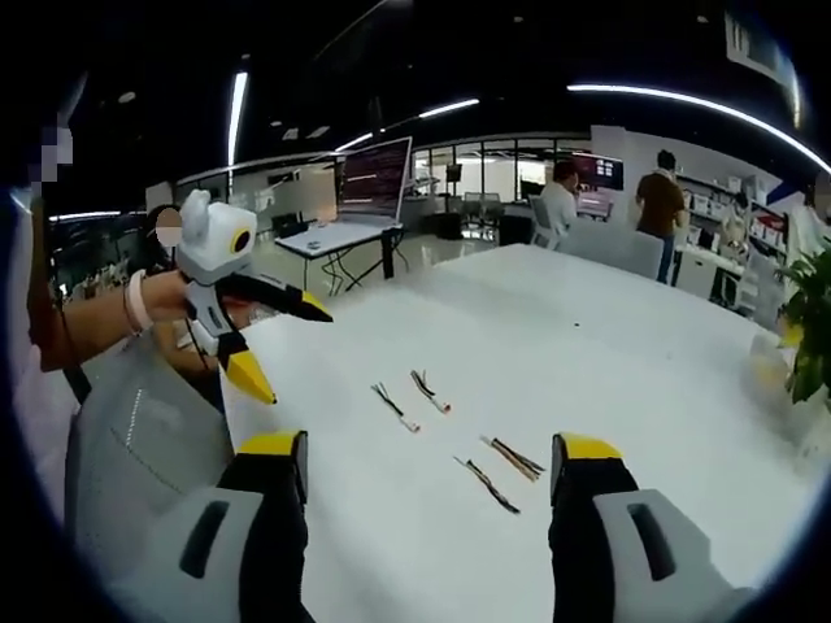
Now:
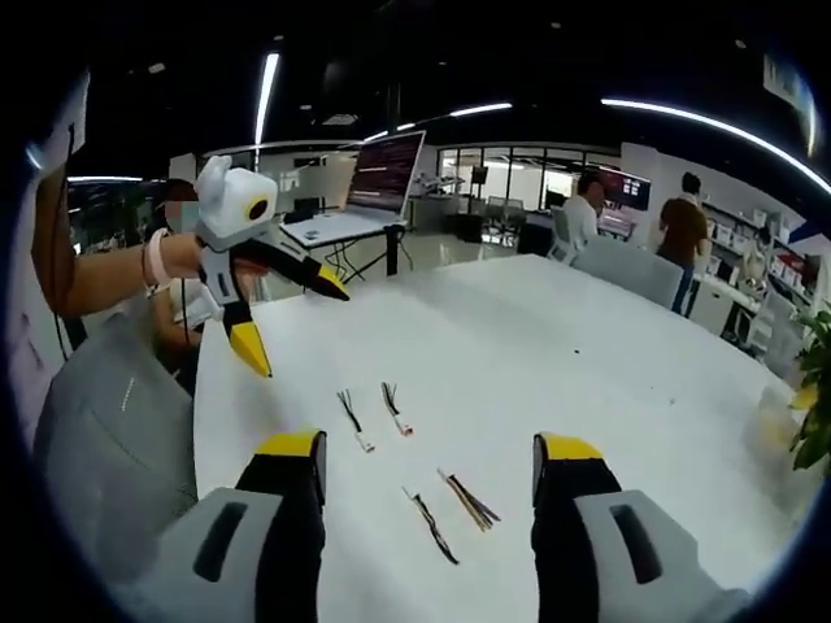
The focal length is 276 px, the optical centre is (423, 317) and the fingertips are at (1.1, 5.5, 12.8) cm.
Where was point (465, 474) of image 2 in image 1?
[505, 436]
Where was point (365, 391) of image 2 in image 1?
[397, 380]
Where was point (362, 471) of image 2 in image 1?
[412, 449]
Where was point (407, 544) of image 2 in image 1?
[470, 504]
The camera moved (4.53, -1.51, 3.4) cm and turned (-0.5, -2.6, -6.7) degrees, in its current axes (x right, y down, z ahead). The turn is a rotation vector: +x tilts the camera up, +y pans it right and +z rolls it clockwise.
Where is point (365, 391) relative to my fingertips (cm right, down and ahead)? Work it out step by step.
In image 1: (397, 380)
Lens distortion: small
With the camera's turn undone = (397, 380) rotated by (0.5, 2.6, 6.7) degrees = (403, 375)
Parallax in x = 403 - 365 = 38 px
Pixels from centre = 403 - 423 = -20 px
Depth = (focal length * move right - pixels from centre * move ahead) / parallax = (276 * 4.53 - (-20) * 3.4) / 38 = (1250.28 - (-68)) / 38 = 1318.28 / 38 = 34.7 cm
Right of the camera ~ -7.6 cm
Down from the camera ~ 9.8 cm
From the fingertips = (right, down, depth) - fingertips = (-7.6, 9.8, 34.7) - (1.1, 5.5, 12.8) = (-8.7, 4.3, 21.9) cm
Would the fingertips close on that exact spot? no
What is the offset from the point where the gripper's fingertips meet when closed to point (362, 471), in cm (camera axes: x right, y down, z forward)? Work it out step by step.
In image 1: (412, 449)
Lens distortion: too large to triangulate
Depth by eye ~ 23.4 cm
Right of the camera ~ -5.9 cm
Down from the camera ~ 15.1 cm
From the fingertips = (right, down, depth) - fingertips = (-5.9, 15.1, 23.4) - (1.1, 5.5, 12.8) = (-7.0, 9.6, 10.6) cm
Would the fingertips close on that exact spot? no
